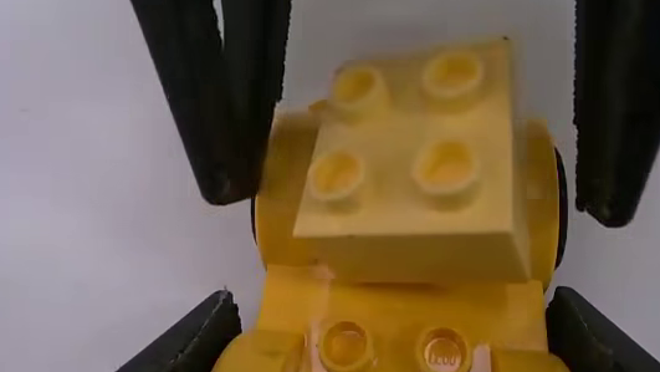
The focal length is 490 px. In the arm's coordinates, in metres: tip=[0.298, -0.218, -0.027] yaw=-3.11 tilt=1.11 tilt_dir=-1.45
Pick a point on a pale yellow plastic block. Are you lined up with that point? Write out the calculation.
Pale yellow plastic block: at (395, 161)
Spot straight below the gripper: (381, 320)
Gap right in the image ≈ 0.008 m
Gap up in the image ≈ 0.014 m
Image right, in the arm's axes = (cos(yaw), sin(yaw)) = (cos(-3.11), sin(-3.11)) = (-1.000, -0.032)
Image up, in the arm's axes = (-sin(yaw), cos(yaw)) = (0.032, -1.000)
Move = gap right * image right + gap up * image up = 0.008 * (-1.000, -0.032) + 0.014 * (0.032, -1.000) = (-0.008, -0.014) m
Target = tip + move = (0.298, -0.218) + (-0.008, -0.014) = (0.290, -0.232) m
Distance to move = sqrt((-0.008)^2 + (-0.014)^2) = 0.016 m
Lined up (within 0.02 m)? 0.016 < 0.02, so yes
